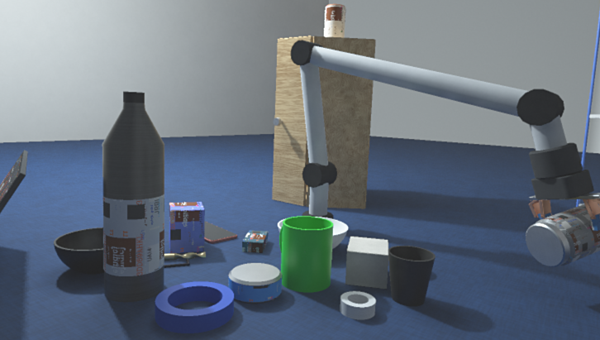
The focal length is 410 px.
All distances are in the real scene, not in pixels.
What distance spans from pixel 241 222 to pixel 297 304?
47.1 centimetres

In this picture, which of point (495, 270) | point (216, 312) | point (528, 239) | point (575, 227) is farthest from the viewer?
point (495, 270)

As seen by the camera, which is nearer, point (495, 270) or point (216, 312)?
point (216, 312)

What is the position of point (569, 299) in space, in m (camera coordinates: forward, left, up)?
(0.693, -0.451, -0.216)

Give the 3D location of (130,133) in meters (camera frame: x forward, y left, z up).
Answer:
(0.597, 0.245, 0.053)

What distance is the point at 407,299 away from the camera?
64.2 cm

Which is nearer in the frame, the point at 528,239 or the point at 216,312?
the point at 216,312

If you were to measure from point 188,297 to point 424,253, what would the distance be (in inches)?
14.92

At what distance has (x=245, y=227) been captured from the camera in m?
1.036

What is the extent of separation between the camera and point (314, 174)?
3.327 feet

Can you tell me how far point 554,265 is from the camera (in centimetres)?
66.6

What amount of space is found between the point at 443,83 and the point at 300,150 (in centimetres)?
56.0

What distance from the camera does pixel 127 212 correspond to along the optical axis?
0.603 meters

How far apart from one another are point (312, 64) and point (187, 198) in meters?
0.615

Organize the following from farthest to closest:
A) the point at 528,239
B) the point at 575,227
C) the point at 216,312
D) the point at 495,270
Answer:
the point at 495,270 > the point at 528,239 > the point at 575,227 > the point at 216,312

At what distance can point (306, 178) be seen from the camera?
103.2 centimetres

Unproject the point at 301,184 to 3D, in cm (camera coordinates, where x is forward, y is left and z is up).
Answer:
(127.4, -0.3, -4.3)

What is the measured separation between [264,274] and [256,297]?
4.1 cm

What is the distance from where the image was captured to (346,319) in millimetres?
596

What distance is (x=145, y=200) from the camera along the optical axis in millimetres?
611

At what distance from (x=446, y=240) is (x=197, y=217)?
1.926 feet

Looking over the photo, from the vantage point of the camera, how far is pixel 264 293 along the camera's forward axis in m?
0.630
